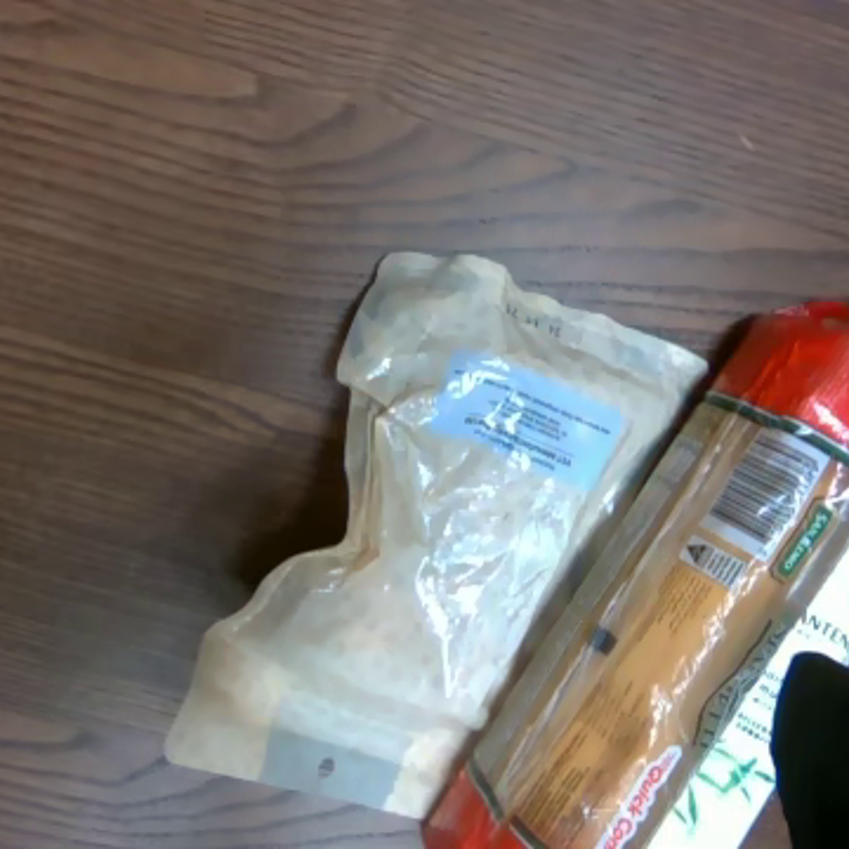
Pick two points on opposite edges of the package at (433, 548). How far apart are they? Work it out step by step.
True size ≈ 21.8 cm
Opposite edges: (320, 791), (550, 300)
Apparent size = sqrt((550 - 320)^2 + (791 - 300)^2) = 542 px
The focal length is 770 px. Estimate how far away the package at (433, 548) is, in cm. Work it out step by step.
Depth = focal length * true size / apparent size = 770 * 21.8 / 542 = 31.0 cm
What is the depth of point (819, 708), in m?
0.08
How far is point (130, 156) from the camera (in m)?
0.30
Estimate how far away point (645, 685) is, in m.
0.28
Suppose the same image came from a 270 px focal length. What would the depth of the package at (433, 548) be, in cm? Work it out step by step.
Depth = focal length * true size / apparent size = 270 * 21.8 / 542 = 10.9 cm
